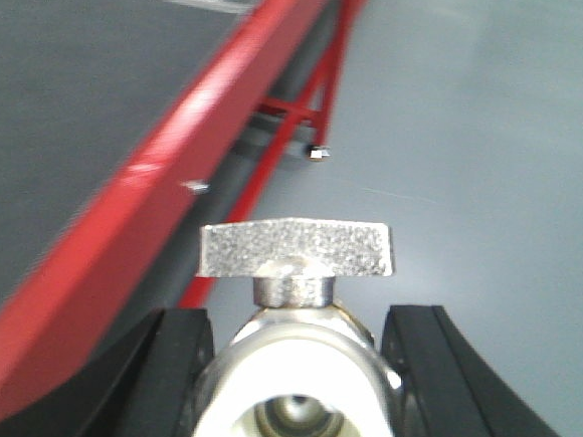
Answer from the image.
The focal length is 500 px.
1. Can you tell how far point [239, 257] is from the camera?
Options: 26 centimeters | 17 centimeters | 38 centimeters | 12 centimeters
12 centimeters
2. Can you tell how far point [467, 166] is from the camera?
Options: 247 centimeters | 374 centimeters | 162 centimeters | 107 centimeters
162 centimeters
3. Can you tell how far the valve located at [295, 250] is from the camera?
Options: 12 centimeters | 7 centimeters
12 centimeters
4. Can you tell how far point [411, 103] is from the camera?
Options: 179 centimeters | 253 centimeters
179 centimeters
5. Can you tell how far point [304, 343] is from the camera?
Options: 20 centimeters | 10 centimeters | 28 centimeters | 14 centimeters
10 centimeters
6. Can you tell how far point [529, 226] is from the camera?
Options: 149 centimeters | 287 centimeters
149 centimeters
